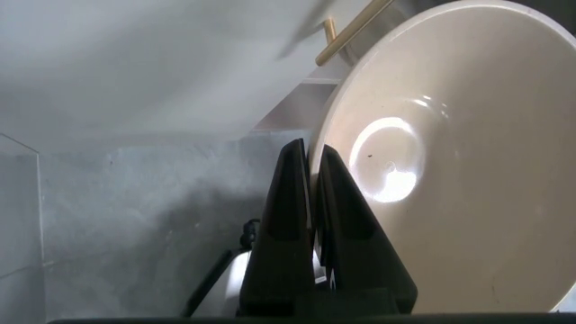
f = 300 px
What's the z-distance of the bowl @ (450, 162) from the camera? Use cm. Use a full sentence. The bowl @ (450, 162) lies at roughly 18.7 cm from the camera.
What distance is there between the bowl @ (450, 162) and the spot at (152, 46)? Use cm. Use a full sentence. In the real scene, the bowl @ (450, 162) and the spot at (152, 46) are separated by 24.8 cm, point to point.
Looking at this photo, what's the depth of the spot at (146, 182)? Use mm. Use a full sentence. From the viewpoint of this photo, the spot at (146, 182) is 704 mm away.
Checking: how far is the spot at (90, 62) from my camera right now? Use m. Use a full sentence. Seen from the camera, the spot at (90, 62) lies at a depth of 0.255 m.
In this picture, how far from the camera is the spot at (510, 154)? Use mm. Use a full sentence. The camera is separated from the spot at (510, 154) by 173 mm.
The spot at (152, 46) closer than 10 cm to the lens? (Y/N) N
